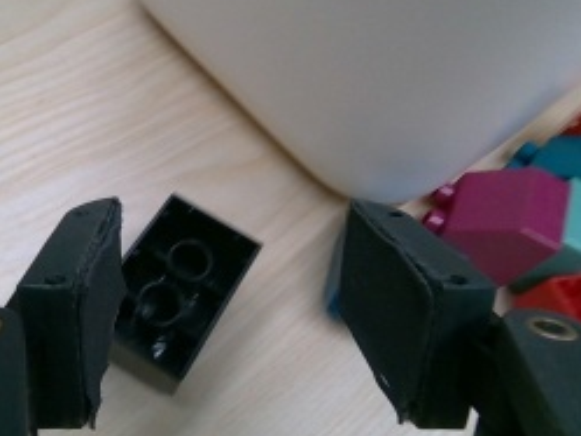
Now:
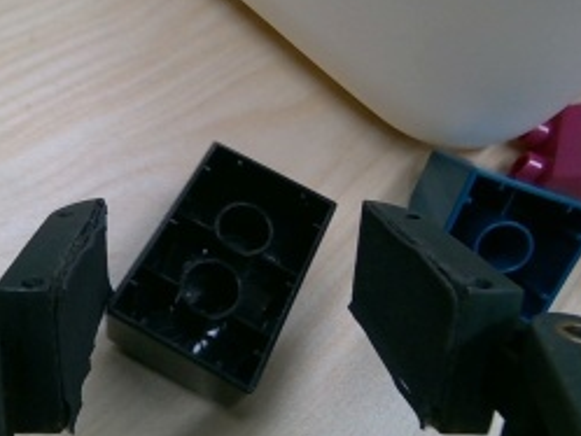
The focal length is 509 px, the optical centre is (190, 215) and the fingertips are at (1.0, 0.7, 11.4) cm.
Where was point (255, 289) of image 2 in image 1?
[198, 307]
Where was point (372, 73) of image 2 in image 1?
[305, 140]
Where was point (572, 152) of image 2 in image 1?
[463, 211]
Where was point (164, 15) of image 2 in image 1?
[149, 83]
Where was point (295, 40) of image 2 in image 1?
[250, 110]
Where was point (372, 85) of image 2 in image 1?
[306, 149]
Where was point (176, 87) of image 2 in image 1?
[153, 144]
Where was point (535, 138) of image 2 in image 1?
[441, 198]
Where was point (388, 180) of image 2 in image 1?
[320, 227]
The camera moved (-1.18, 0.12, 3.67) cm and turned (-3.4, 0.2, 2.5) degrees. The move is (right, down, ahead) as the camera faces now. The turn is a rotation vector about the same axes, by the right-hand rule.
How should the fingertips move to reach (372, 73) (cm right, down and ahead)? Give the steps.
Same point in image 1: (305, 140)
Lens distortion: small
Without the rotation = (305, 140) rotated by (3.4, -0.2, -2.5) degrees = (300, 104)
Shift in x = 300 - 372 = -72 px
Pixels from centre = 300 - 190 = 110 px
Depth = (focal length × move right - pixels from centre × move ahead) / shift = (509 × (-1.18) - 110 × 3.67) / (-72) = (-600.62 - 403.7) / (-72) = -1004.32 / (-72) = 13.9 cm
Right of the camera = (x - centre x) × depth / focal length = (372 - 190) × 13.9 / 509 = 5.0 cm
Down from the camera = (y - centre y) × depth / focal length = (73 - 215) × 13.9 / 509 = -3.9 cm
From the fingertips = (right, down, depth) - fingertips = (5.0, -3.9, 13.9) - (1.0, 0.7, 11.4) = (4.0, -4.6, 2.5) cm
Between the fingers? no
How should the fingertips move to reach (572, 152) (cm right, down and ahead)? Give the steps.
Same point in image 1: (463, 211)
Lens distortion: small
Without the rotation = (463, 211) rotated by (3.4, -0.2, -2.5) degrees = (460, 169)
Shift in x = 460 - 572 = -112 px
Pixels from centre = 460 - 190 = 270 px
Depth = (focal length × move right - pixels from centre × move ahead) / shift = (509 × (-1.18) - 270 × 3.67) / (-112) = (-600.62 - 990.9) / (-112) = -1591.52 / (-112) = 14.2 cm
Right of the camera = (x - centre x) × depth / focal length = (572 - 190) × 14.2 / 509 = 10.7 cm
Down from the camera = (y - centre y) × depth / focal length = (152 - 215) × 14.2 / 509 = -1.8 cm
From the fingertips = (right, down, depth) - fingertips = (10.7, -1.8, 14.2) - (1.0, 0.7, 11.4) = (9.7, -2.5, 2.8) cm
Between the fingers? no
